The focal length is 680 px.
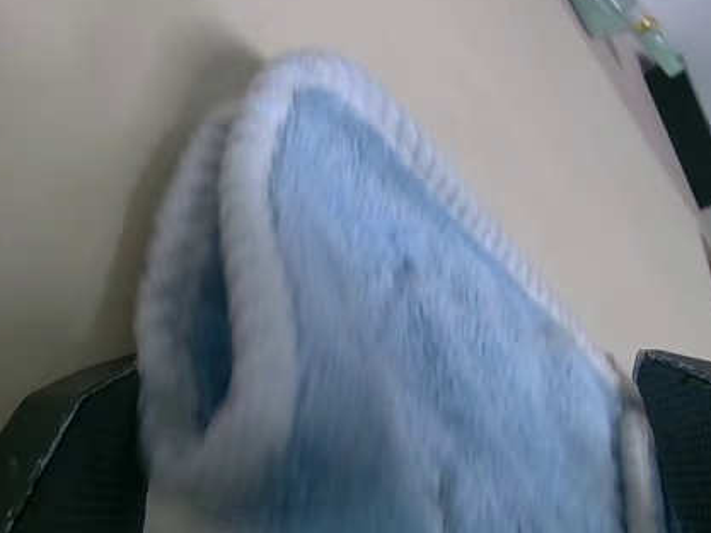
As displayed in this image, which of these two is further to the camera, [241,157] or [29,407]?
[241,157]

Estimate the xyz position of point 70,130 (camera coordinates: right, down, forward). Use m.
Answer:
(-0.041, -0.020, 0.097)

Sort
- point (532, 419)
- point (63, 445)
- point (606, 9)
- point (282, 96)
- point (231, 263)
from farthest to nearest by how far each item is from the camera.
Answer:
point (606, 9), point (532, 419), point (282, 96), point (231, 263), point (63, 445)

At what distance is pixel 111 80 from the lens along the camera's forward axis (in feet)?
0.350

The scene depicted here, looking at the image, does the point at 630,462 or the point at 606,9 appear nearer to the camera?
the point at 630,462

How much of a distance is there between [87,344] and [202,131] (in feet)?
0.126

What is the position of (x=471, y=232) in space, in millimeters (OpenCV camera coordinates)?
(28, -8, 168)

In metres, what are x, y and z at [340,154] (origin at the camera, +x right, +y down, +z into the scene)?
(-0.003, -0.021, 0.130)

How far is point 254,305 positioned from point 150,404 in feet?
0.056

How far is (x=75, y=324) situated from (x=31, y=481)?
0.098 feet

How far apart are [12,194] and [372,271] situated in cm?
6.1

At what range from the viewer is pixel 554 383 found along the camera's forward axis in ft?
0.623

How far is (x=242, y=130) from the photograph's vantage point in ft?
0.339

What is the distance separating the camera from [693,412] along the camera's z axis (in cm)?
8.6

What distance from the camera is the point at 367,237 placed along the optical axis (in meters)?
0.127

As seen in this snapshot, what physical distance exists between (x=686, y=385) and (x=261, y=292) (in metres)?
0.057

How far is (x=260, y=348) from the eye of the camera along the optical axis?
7.9 cm

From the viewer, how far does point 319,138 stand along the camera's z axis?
12.4 cm

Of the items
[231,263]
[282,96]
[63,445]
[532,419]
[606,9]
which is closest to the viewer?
[63,445]

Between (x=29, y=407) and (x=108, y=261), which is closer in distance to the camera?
(x=29, y=407)

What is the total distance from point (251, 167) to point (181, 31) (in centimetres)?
4.2

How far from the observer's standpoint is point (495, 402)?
0.494 ft

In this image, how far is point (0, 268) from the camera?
83mm
